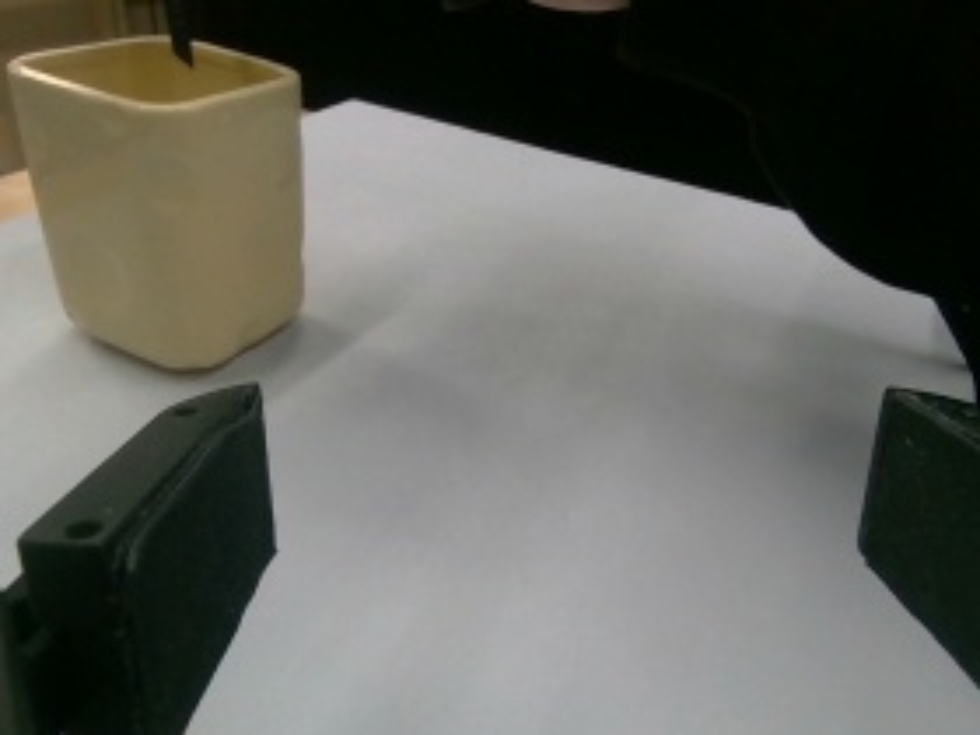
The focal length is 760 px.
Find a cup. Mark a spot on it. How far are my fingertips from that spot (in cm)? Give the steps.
Where the fingertips would meet: pixel (557, 433), depth ≈ 11.2 cm
Cup: pixel (159, 138), depth ≈ 25.3 cm
Forward = object depth - fingertip depth = 25.3 - 11.2 = 14.1 cm
Right of the fingertips ≈ -12.1 cm
Down from the fingertips ≈ -9.6 cm
Total distance = sqrt(forward^2 + right^2 + down^2) = sqrt(14.1^2 + (-12.1)^2 + (-9.6)^2) = 20.9 cm
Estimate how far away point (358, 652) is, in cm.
22.4
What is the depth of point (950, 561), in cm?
8.4
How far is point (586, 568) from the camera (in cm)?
26.0
